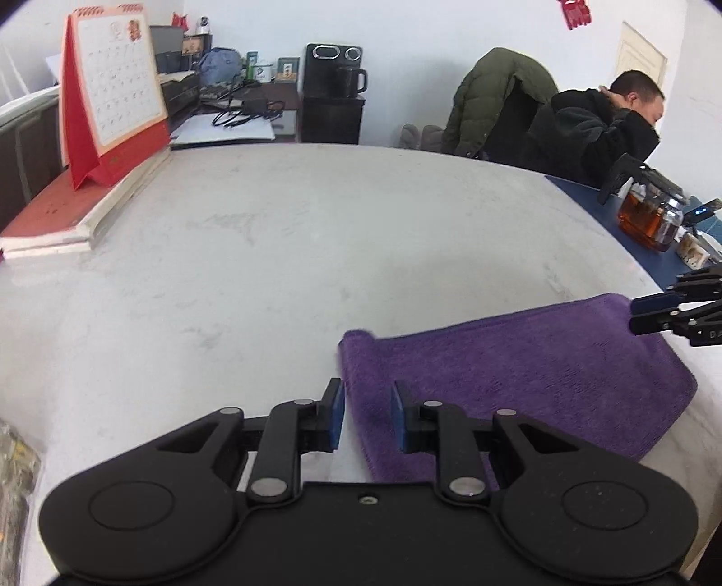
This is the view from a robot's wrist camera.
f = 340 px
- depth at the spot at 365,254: 301 mm
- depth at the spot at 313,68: 1440 mm
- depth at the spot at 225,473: 68 mm
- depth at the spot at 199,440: 77 mm
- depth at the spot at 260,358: 206 mm
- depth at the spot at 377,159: 497 mm
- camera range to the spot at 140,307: 219 mm
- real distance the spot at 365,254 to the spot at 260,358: 141 mm
